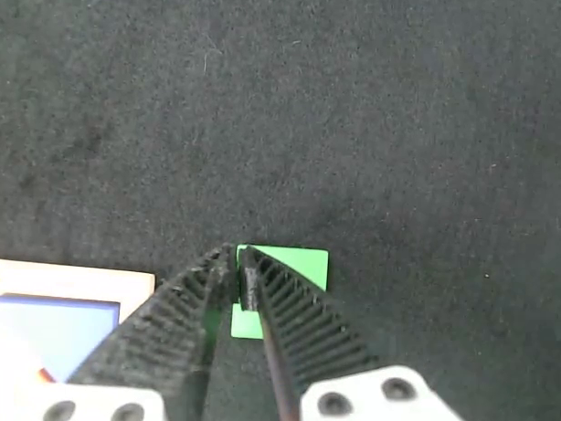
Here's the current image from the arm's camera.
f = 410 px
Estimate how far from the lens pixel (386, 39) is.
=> Close to 173 millimetres.
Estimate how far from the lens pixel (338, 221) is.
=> Close to 172 millimetres.
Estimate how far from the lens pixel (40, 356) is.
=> Close to 156 millimetres.
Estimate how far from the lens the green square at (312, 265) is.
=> Close to 167 millimetres.
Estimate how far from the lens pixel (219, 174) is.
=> Close to 167 millimetres.
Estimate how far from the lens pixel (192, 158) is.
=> Close to 166 millimetres.
